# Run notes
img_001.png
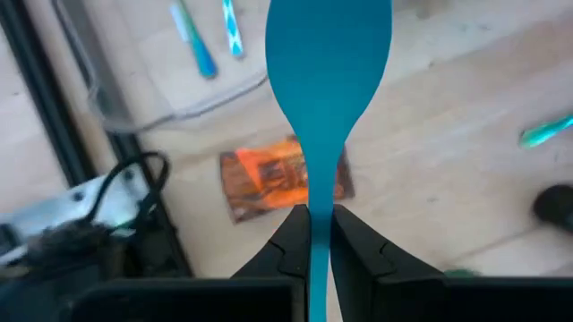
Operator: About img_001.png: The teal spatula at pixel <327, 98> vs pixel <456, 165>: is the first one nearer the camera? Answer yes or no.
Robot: yes
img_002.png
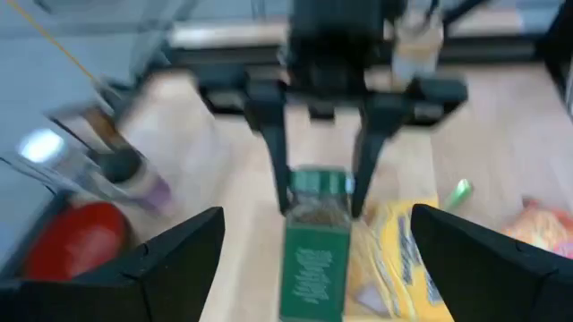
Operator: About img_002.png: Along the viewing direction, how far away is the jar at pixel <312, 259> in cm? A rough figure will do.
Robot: The jar at pixel <312, 259> sits about 18 centimeters away.
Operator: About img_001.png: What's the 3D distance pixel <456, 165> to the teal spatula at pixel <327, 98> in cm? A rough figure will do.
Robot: About 26 centimeters, straight-line.
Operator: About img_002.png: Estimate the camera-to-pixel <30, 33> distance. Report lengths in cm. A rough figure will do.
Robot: Pixel <30, 33> sits about 266 centimeters away.
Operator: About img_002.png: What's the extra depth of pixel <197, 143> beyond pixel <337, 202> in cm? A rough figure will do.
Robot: That's about 31 centimeters.
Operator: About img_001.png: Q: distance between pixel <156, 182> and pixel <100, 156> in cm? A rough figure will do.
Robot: The distance is about 6 centimeters.
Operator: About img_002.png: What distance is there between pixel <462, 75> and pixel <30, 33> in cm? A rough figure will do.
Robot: roughly 361 centimeters
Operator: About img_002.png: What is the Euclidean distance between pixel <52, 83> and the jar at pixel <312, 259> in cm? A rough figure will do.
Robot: Best guess: 277 centimeters.
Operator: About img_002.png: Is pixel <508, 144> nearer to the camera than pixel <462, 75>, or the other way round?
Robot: The nearer one is pixel <508, 144>.
